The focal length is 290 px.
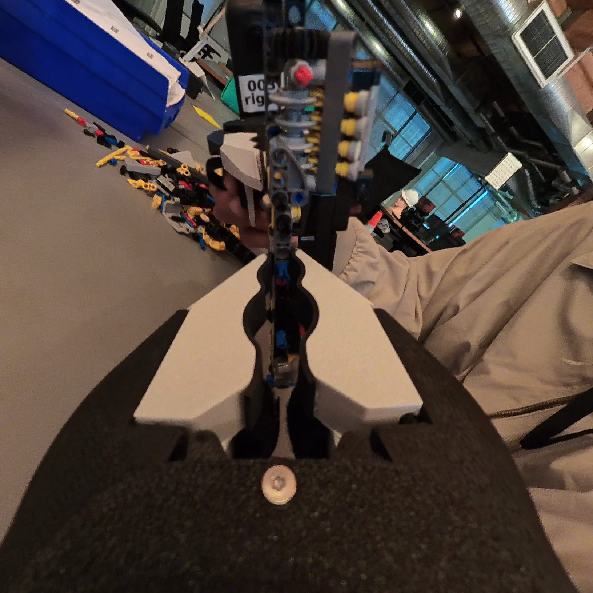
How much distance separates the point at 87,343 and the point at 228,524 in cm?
18.0

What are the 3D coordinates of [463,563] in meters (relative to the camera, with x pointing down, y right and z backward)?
(0.038, 0.023, -0.045)

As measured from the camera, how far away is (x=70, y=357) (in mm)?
168

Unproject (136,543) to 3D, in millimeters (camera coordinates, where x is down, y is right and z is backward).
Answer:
(36, -24, -44)

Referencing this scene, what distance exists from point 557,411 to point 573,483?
0.184ft

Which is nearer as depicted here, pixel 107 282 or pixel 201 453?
pixel 201 453

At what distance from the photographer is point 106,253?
23.7 cm

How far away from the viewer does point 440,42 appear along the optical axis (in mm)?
4193

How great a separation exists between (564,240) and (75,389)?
1.616ft

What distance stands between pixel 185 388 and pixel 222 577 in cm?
3.7

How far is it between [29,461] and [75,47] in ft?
1.49

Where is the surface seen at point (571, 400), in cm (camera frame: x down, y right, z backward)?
(10.0, 26.9, -30.7)

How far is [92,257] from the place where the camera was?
226 mm

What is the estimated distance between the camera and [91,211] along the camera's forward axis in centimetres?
25.7

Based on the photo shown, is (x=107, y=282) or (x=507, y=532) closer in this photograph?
(x=507, y=532)

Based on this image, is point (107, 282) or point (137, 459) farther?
point (107, 282)

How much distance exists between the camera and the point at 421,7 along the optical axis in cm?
393.2

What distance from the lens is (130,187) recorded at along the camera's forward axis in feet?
1.06

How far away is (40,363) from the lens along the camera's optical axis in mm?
156

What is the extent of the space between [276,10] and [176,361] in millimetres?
118

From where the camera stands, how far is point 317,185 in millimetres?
116
